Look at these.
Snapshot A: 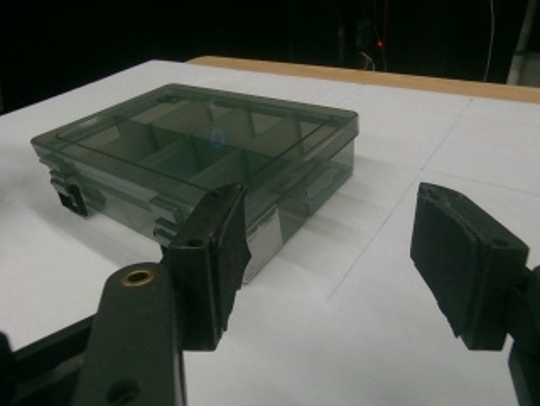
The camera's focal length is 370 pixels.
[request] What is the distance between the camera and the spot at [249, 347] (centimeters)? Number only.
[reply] 16.7
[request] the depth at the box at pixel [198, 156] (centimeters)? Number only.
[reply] 26.8
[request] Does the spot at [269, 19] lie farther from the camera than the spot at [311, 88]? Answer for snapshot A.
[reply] yes
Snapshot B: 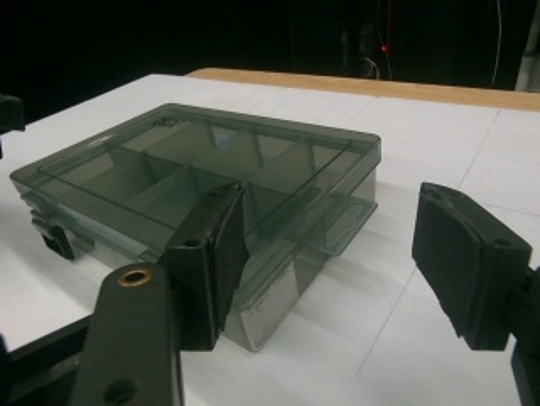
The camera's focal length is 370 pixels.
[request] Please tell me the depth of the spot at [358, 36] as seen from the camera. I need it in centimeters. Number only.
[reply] 181.8
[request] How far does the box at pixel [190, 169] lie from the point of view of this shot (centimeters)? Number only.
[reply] 22.9
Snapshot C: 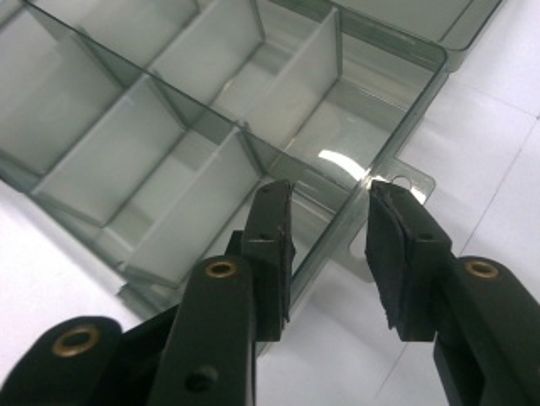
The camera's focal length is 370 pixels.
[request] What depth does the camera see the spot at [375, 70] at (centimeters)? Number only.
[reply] 17.6
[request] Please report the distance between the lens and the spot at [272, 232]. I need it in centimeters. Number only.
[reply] 7.5
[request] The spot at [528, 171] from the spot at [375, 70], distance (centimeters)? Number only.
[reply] 8.3
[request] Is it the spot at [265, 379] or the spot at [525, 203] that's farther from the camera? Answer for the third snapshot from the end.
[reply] spot at [525, 203]
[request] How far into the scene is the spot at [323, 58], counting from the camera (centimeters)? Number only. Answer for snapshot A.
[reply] 194.1
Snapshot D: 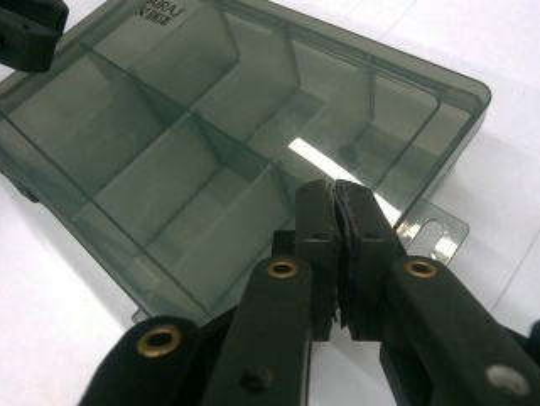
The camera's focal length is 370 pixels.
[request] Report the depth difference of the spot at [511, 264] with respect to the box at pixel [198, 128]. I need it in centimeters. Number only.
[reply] -2.6
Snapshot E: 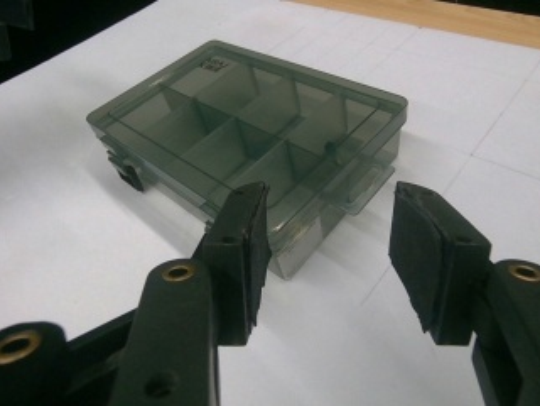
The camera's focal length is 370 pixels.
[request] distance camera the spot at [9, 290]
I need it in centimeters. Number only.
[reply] 25.7
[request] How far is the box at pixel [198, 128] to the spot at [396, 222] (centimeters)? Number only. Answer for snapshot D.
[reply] 9.6
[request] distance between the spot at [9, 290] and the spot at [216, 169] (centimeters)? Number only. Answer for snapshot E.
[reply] 15.7
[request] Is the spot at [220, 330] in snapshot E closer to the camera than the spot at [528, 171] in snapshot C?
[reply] yes
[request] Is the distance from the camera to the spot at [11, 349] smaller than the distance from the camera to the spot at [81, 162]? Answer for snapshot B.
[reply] yes
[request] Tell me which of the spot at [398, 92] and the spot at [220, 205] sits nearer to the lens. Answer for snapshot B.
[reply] spot at [220, 205]
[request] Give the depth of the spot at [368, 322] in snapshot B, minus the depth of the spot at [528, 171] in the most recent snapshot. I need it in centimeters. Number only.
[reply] -6.1
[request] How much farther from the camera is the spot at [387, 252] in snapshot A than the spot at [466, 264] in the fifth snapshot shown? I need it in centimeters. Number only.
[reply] 13.0
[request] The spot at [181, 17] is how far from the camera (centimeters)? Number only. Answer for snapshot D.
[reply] 18.7
